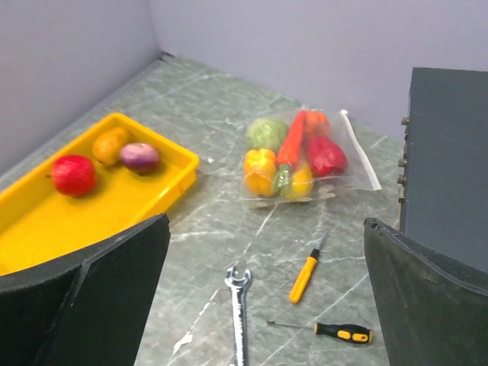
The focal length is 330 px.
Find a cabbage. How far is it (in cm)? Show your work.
Position in the image: (267, 131)
Edges: (246, 132), (285, 136)
Span in pixels = sqrt((285 - 246)^2 + (136 - 132)^2) = 39 px
Actual span: about 8.0 cm
Distance = focal length * actual span / span in pixels = 330 * 8.0 / 39 = 67.7 cm
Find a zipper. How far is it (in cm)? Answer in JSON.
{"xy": [360, 149], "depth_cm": 72.0}
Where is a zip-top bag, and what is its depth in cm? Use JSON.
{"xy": [351, 174], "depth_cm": 69.1}
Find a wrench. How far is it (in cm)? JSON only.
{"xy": [236, 312], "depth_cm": 52.4}
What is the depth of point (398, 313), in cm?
10.5
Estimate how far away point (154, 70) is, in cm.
89.7
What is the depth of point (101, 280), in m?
0.093
